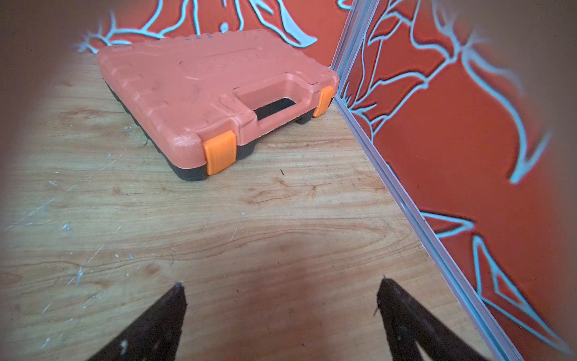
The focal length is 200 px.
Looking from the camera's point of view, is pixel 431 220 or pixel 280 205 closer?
pixel 280 205

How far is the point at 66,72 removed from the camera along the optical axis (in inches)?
11.26

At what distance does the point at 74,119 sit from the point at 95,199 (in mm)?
122

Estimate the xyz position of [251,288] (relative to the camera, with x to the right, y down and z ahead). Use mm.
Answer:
(-25, 85, 163)

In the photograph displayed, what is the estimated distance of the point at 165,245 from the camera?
0.170m

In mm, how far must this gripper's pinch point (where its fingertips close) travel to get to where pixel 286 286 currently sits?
82

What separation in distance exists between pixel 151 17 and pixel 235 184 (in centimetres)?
34.2

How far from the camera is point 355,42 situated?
1.444 ft

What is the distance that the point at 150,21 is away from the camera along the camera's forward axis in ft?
1.159

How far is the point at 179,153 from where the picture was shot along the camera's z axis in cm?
17.6

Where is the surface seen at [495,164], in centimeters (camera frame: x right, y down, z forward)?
(24.2, -1.3, 22.9)

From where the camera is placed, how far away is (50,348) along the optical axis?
122 mm

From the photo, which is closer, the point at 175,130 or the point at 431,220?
the point at 175,130

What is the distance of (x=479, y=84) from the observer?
0.239 metres

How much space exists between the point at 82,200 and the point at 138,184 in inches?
1.69

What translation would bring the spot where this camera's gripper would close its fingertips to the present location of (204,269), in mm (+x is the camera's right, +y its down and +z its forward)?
(-64, 20, 70)

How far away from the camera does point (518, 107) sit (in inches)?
8.25

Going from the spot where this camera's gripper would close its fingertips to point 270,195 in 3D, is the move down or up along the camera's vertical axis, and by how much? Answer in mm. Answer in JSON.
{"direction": "up", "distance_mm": 30}

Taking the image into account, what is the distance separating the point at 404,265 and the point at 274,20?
1.429 feet

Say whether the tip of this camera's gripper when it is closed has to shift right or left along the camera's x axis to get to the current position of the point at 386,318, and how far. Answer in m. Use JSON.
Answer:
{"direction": "right", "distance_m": 0.048}

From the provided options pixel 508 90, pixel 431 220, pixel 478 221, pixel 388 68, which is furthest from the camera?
pixel 388 68

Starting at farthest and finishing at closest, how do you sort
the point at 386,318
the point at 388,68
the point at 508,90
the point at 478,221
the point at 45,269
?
1. the point at 388,68
2. the point at 478,221
3. the point at 508,90
4. the point at 45,269
5. the point at 386,318

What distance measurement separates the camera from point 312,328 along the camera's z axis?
0.507ft

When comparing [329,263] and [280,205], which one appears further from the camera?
[280,205]

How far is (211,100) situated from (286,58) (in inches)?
6.53

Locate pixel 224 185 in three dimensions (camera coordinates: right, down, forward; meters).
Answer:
(-0.063, 0.009, 0.220)

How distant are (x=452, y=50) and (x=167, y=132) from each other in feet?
1.165
